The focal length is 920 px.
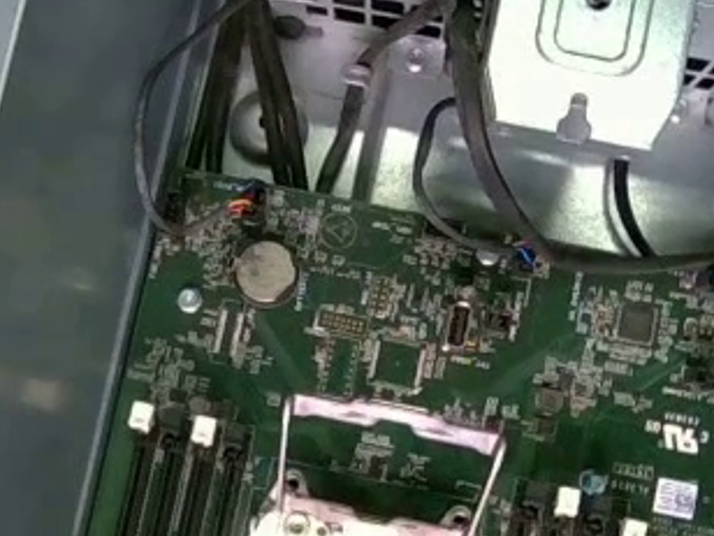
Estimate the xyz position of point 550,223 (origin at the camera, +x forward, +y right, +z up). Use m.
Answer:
(0.321, 0.067, 0.015)

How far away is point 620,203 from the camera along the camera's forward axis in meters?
0.311

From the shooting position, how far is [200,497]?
29.6 cm

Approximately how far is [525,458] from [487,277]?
0.061 metres

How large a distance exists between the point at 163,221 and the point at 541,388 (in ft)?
0.437

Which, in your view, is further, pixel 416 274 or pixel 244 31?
pixel 244 31

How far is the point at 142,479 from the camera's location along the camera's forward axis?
296 millimetres

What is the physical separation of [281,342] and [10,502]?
10.4 cm

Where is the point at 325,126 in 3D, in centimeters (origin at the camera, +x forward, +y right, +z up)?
(33.3, -1.1, 5.1)

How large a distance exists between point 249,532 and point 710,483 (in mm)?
150

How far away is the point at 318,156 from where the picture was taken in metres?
0.331

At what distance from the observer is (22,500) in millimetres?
239

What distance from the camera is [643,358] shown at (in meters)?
0.301

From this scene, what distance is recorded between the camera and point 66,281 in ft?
0.783

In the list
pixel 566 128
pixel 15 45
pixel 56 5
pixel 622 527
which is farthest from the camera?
pixel 622 527

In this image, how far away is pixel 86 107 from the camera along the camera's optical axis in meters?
0.223

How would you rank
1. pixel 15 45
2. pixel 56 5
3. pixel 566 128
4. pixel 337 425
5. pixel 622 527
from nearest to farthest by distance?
pixel 15 45 < pixel 56 5 < pixel 566 128 < pixel 622 527 < pixel 337 425

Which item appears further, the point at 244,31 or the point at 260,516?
the point at 244,31

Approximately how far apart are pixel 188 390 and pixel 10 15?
6.40 inches

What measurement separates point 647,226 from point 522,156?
49 millimetres

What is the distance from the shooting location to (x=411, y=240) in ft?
1.013

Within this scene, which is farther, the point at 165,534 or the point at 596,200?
the point at 596,200

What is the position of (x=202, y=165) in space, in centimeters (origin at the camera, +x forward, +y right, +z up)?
(33.0, -5.5, 3.6)
